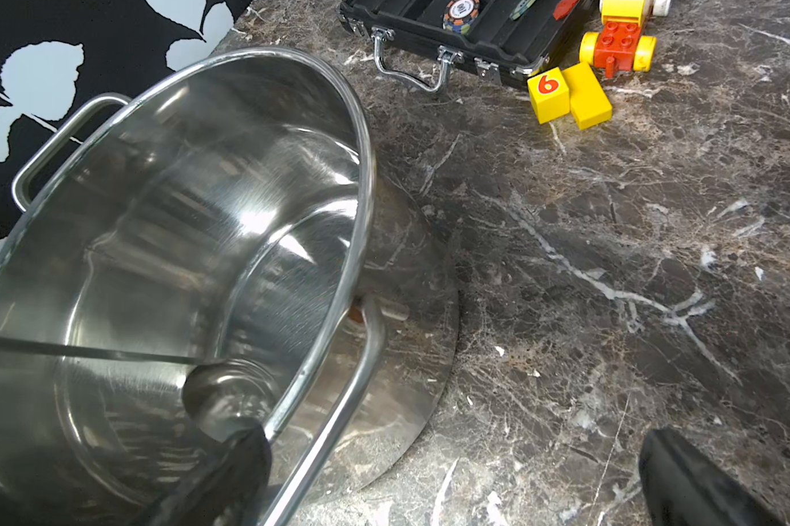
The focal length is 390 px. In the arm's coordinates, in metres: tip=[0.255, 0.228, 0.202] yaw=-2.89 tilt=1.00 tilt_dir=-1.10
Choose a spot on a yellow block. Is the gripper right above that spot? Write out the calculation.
Yellow block: pixel (590, 107)
Spot straight below the gripper: (543, 451)
Gap right in the picture ≈ 0.068 m
Gap up in the picture ≈ 0.246 m
Picture right, in the arm's axes = (cos(yaw), sin(yaw)) = (cos(-2.89), sin(-2.89)) = (-0.969, -0.249)
Picture up, in the arm's axes = (-sin(yaw), cos(yaw)) = (0.249, -0.969)
Move = gap right * picture right + gap up * picture up = 0.068 * (-0.969, -0.249) + 0.246 * (0.249, -0.969) = (-0.005, -0.255) m
New position = tip + move = (0.255, 0.228) + (-0.005, -0.255) = (0.250, -0.027) m
Distance to move = sqrt((-0.005)^2 + (-0.255)^2) = 0.255 m
Lined up (within 0.02 m)? 0.255 >= 0.02, so no
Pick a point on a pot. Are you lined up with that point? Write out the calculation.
Pot: pixel (220, 231)
Spot straight below the gripper: (543, 451)
Gap right in the picture ≈ -0.250 m
Gap up in the picture ≈ 0.153 m
Picture right, in the arm's axes = (cos(yaw), sin(yaw)) = (cos(-2.89), sin(-2.89)) = (-0.969, -0.249)
Picture up, in the arm's axes = (-sin(yaw), cos(yaw)) = (0.249, -0.969)
Move = gap right * picture right + gap up * picture up = -0.250 * (-0.969, -0.249) + 0.153 * (0.249, -0.969) = (0.280, -0.086) m
New position = tip + move = (0.255, 0.228) + (0.280, -0.086) = (0.535, 0.142) m
Distance to move = sqrt(0.280^2 + (-0.086)^2) = 0.293 m
Lined up (within 0.02 m)? 0.293 >= 0.02, so no
